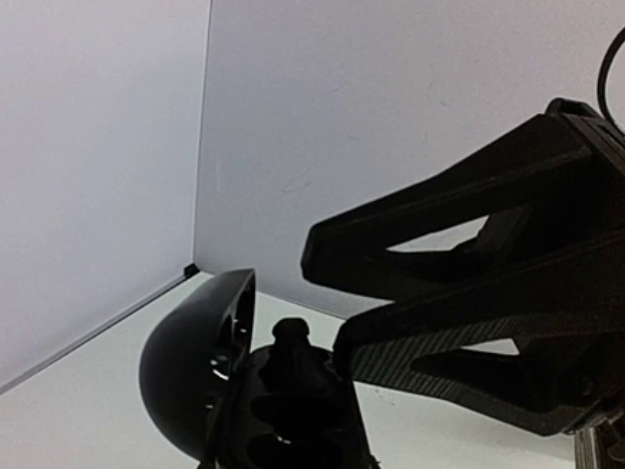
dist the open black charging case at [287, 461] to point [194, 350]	3.9cm
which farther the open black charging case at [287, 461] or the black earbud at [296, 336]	The black earbud
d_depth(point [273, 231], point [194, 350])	78.0cm
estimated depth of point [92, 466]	45.5cm
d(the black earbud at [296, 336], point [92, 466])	48.5cm
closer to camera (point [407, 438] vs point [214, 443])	Point [214, 443]
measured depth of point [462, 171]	11.9cm
